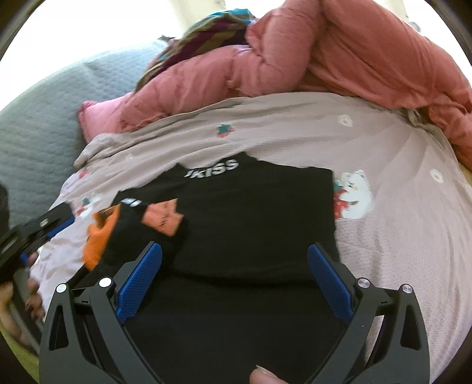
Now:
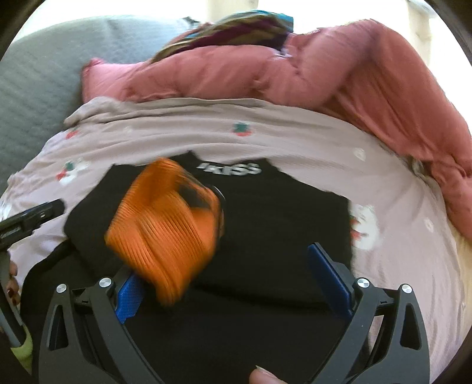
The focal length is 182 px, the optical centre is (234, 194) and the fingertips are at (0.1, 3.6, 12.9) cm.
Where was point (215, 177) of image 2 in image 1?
[199, 180]
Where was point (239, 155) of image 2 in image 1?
[221, 155]
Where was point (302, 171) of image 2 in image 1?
[281, 154]
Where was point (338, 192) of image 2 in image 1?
[320, 164]
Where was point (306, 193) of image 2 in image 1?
[285, 174]
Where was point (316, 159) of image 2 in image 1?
[296, 138]
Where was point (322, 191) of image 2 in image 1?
[301, 168]
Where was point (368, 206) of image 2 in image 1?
[357, 171]
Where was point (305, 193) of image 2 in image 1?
[283, 175]
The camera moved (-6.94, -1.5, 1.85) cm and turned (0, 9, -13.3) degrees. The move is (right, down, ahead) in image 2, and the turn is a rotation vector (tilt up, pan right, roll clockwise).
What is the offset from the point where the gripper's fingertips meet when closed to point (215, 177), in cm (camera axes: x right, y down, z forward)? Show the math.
Same point in image 1: (199, 180)
Lens distortion: small
Without the rotation = (199, 180) rotated by (0, -9, 13.3) degrees = (173, 168)
Parallax in x = 173 - 215 = -42 px
Pixels from centre = 173 - 234 = -61 px
Depth = (focal length * move right - pixels from centre * move ahead) / parallax = (182 * (-6.94) - (-61) * 1.85) / (-42) = (-1263.08 - (-112.85)) / (-42) = -1150.23 / (-42) = 27.4 cm
Right of the camera = (x - centre x) * depth / focal length = (215 - 234) * 27.4 / 182 = -2.9 cm
Down from the camera = (y - centre y) * depth / focal length = (177 - 194) * 27.4 / 182 = -2.6 cm
Offset = (right, down, depth) - fingertips = (-2.9, -2.6, 27.4) - (0.1, 3.6, 12.9) = (-3.0, -6.2, 14.5) cm
Between the fingers? no
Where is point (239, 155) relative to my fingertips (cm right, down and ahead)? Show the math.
Same point in image 1: (221, 155)
Lens distortion: small
Without the rotation = (221, 155) rotated by (0, -9, 13.3) degrees = (202, 149)
Parallax in x = 202 - 239 = -37 px
Pixels from centre = 202 - 234 = -32 px
Depth = (focal length * move right - pixels from centre * move ahead) / parallax = (182 * (-6.94) - (-32) * 1.85) / (-37) = (-1263.08 - (-59.2)) / (-37) = -1203.88 / (-37) = 32.5 cm
Right of the camera ~ 1.0 cm
Down from the camera ~ -7.1 cm
Offset = (right, down, depth) - fingertips = (1.0, -7.1, 32.5) - (0.1, 3.6, 12.9) = (0.9, -10.7, 19.6) cm
Between the fingers? no
